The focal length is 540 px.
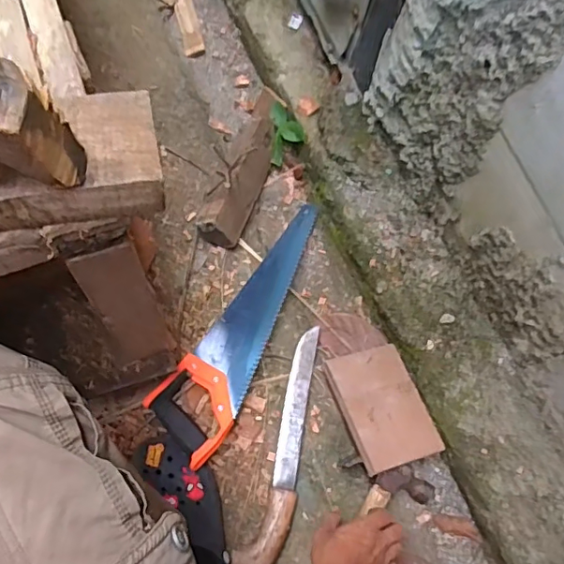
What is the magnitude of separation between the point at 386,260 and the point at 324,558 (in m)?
0.418

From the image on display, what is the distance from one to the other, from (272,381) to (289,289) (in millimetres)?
142

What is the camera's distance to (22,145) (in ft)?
0.876

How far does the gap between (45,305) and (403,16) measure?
58.5cm

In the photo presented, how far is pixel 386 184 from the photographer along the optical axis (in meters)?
0.831

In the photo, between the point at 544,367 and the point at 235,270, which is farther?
the point at 235,270

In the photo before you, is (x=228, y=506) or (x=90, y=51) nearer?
(x=228, y=506)

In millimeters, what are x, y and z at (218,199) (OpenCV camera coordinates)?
(-96, -113, 806)

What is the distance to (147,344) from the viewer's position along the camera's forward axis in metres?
0.663

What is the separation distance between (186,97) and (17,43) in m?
0.551

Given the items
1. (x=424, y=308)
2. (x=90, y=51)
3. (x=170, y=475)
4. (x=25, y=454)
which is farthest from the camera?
(x=90, y=51)

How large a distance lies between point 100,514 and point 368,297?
0.578m

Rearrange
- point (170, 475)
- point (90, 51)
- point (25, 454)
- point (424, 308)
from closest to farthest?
point (25, 454) → point (170, 475) → point (424, 308) → point (90, 51)

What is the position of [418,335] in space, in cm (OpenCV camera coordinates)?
(18.2, 8.1, 77.1)

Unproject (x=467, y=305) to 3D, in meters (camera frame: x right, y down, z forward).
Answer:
(0.241, 0.040, 0.760)

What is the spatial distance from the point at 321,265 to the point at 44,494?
0.616m

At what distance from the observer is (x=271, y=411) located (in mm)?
752

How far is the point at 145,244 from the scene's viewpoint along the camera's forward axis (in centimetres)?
83.1

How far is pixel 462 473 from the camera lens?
72.6 centimetres

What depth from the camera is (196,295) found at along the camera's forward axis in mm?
806

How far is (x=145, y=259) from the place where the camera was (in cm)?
82.5

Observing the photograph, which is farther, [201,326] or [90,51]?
[90,51]

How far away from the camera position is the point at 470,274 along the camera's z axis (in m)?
0.762
